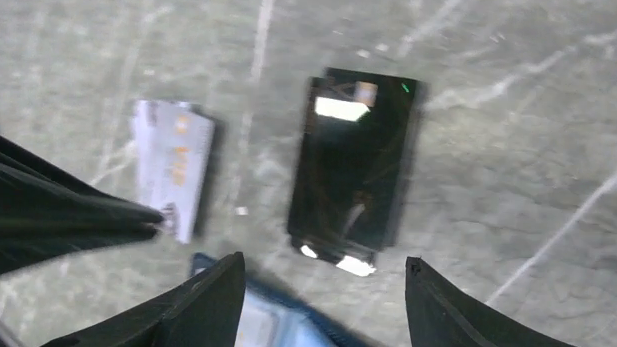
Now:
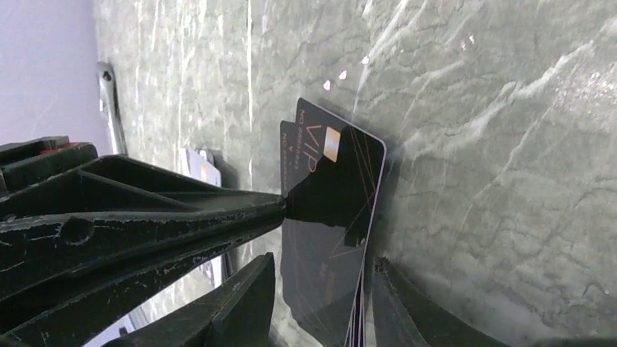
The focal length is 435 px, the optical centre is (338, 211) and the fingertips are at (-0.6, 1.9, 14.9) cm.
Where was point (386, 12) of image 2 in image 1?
[432, 9]
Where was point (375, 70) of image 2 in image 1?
[416, 46]
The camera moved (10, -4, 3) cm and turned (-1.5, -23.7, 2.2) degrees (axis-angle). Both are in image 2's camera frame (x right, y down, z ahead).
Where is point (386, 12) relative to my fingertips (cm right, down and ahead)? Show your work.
Same point in image 1: (432, 9)
Lens distortion: small
With the camera's turn undone = (432, 9) rotated by (1.5, 23.7, -2.2) degrees = (645, -56)
Disparity in x = 645 − 386 = 259 px
Pixels from centre = 645 − 338 = 307 px
Depth = (focal length × move right − pixels from centre × move ahead) / disparity = (435 × 10 − 307 × 3) / 259 = (4350 − 921) / 259 = 3429 / 259 = 13.2 cm
Right of the camera = (x − centre x) × depth / focal length = (386 − 338) × 13.2 / 435 = 1.5 cm
Down from the camera = (y − centre y) × depth / focal length = (12 − 211) × 13.2 / 435 = -6.0 cm
From the fingertips = (right, down, depth) − fingertips = (1.5, -6.0, 13.2) − (-0.6, 1.9, 14.9) = (2.1, -7.9, -1.7) cm
Between the fingers? no
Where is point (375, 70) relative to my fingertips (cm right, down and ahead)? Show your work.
Same point in image 1: (416, 46)
Lens distortion: small
With the camera's turn undone = (416, 46) rotated by (1.5, 23.7, -2.2) degrees = (624, -6)
Disparity in x = 624 − 375 = 249 px
Pixels from centre = 624 − 338 = 286 px
Depth = (focal length × move right − pixels from centre × move ahead) / disparity = (435 × 10 − 286 × 3) / 249 = (4350 − 858) / 249 = 3492 / 249 = 14.0 cm
Right of the camera = (x − centre x) × depth / focal length = (375 − 338) × 14.0 / 435 = 1.2 cm
Down from the camera = (y − centre y) × depth / focal length = (70 − 211) × 14.0 / 435 = -4.5 cm
From the fingertips = (right, down, depth) − fingertips = (1.2, -4.5, 14.0) − (-0.6, 1.9, 14.9) = (1.8, -6.4, -0.9) cm
Between the fingers? no
